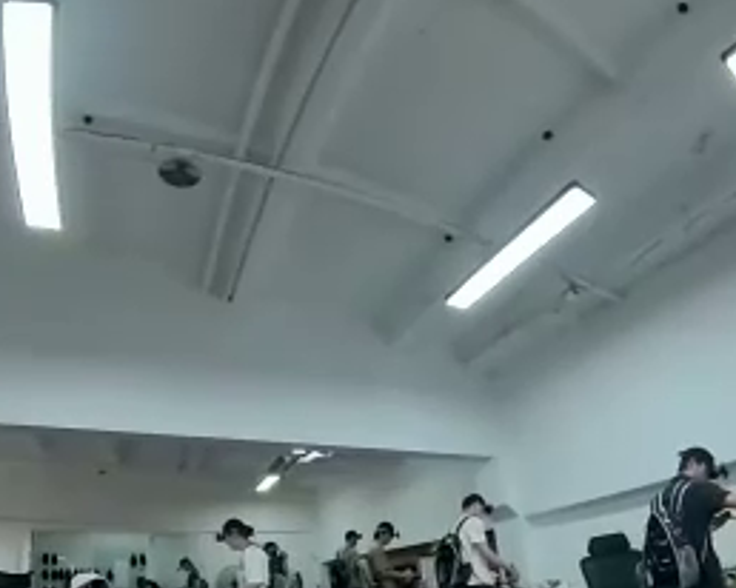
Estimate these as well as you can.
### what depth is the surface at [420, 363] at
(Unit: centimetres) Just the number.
426.0

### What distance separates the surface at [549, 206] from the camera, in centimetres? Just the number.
237.1

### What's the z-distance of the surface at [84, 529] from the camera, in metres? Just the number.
4.288

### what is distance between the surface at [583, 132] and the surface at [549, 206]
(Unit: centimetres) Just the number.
67.0

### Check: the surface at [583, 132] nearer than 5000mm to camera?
Yes.

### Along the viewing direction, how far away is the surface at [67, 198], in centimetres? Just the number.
285.5

